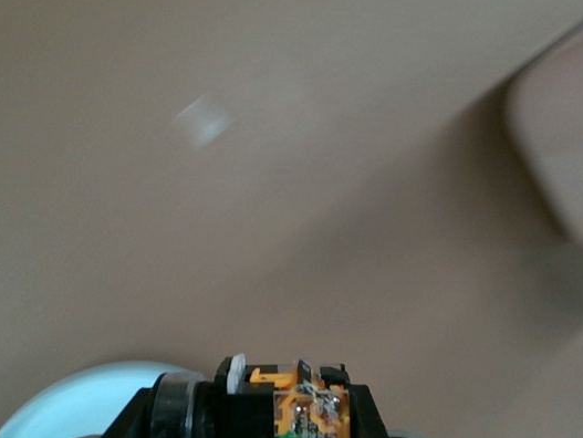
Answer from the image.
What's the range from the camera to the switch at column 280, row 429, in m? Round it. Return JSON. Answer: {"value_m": 0.13}
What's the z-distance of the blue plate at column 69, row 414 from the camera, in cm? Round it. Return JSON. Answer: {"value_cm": 28}
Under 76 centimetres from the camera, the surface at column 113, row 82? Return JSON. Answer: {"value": true}
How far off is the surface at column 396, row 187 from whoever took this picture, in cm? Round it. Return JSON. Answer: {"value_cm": 38}
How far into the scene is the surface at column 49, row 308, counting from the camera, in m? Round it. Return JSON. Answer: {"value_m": 0.28}
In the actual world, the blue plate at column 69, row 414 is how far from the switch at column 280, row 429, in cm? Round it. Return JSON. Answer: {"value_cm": 22}
